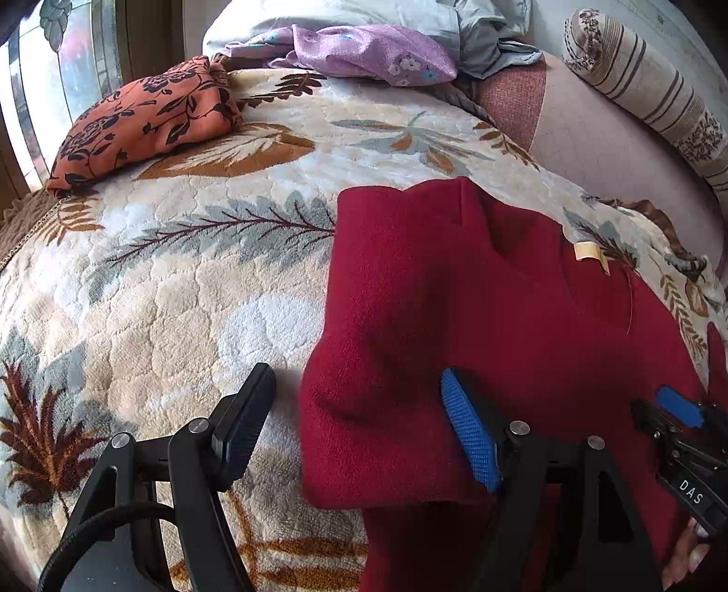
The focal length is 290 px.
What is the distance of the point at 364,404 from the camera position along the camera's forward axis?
9.2cm

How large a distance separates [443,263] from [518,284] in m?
0.05

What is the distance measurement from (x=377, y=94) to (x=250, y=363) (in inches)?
14.32

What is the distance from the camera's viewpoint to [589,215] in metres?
0.28

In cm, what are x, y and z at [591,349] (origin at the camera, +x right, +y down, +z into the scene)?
(13.5, 3.1, 13.0)

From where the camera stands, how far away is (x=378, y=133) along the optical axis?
10.77 inches

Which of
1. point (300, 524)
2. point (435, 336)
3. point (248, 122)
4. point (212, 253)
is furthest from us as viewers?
point (248, 122)

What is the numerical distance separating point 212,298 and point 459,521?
0.16 m

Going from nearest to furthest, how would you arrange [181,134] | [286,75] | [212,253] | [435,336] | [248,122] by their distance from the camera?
[435,336] < [212,253] < [181,134] < [248,122] < [286,75]

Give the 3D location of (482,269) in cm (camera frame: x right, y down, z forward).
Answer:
(6.0, -1.4, 13.8)

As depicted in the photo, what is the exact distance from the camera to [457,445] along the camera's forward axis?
91mm

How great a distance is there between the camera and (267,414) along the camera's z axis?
0.332 feet

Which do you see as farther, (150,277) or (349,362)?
(150,277)

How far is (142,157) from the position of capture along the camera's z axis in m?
0.20

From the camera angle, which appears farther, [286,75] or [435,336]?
[286,75]

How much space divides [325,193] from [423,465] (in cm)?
17.5

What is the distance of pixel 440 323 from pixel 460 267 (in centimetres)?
3.1

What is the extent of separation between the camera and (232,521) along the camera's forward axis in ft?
0.25

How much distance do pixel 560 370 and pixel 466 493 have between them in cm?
8.4

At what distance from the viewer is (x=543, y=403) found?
114 millimetres

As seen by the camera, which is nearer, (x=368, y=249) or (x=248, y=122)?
(x=368, y=249)

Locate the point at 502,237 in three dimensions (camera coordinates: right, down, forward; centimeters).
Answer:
(9.4, -4.0, 17.8)

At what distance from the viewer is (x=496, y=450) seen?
6.5cm
